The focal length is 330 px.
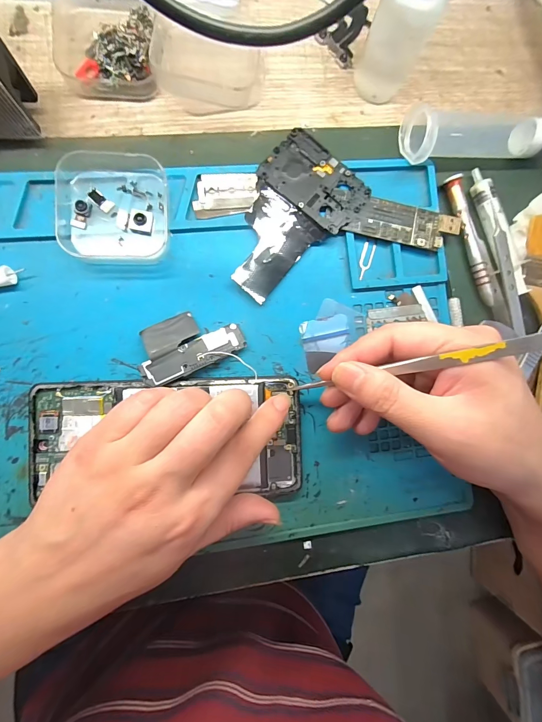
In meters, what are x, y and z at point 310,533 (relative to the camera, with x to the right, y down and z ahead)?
(0.027, 0.115, 0.216)

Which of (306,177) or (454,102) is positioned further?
(454,102)

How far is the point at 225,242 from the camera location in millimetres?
216

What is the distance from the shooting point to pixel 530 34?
250mm

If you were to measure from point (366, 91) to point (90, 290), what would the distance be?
0.761ft

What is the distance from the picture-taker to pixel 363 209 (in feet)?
0.72

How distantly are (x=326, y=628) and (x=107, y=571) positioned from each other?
0.34m

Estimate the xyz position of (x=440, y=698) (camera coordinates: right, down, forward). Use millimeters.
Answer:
(484, 963, 931)

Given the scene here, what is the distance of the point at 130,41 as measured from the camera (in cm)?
19.9

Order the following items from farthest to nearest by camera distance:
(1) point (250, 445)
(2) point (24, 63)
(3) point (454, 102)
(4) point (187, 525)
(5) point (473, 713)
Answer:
(5) point (473, 713), (3) point (454, 102), (2) point (24, 63), (1) point (250, 445), (4) point (187, 525)

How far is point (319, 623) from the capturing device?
364 millimetres

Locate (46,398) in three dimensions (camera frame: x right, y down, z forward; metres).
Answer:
(-0.135, 0.022, 0.196)

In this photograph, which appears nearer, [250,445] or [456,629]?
[250,445]

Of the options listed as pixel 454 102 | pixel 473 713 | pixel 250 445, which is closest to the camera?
pixel 250 445

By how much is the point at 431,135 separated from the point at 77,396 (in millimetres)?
271

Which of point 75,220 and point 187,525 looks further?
point 75,220

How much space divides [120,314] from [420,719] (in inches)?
52.87

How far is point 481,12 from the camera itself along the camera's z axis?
0.811 ft

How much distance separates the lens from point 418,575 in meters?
0.99

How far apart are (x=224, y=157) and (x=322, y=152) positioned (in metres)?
0.07

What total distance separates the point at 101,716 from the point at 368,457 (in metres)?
0.25

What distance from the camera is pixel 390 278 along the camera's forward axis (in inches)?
8.89

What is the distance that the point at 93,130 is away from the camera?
214 millimetres
